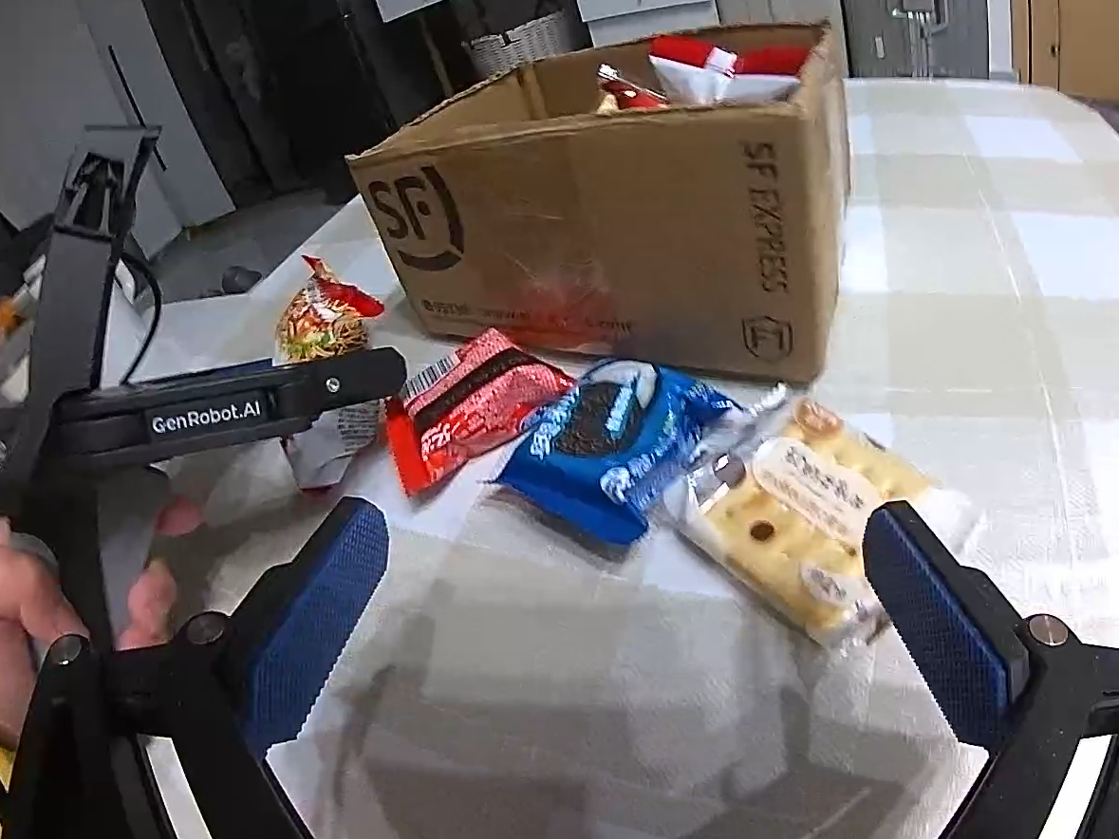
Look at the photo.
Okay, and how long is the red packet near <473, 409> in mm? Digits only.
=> 70
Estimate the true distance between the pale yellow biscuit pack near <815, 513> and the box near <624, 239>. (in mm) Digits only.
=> 107
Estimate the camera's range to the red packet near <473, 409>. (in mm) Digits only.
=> 217
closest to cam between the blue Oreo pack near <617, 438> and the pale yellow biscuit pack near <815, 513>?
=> pale yellow biscuit pack
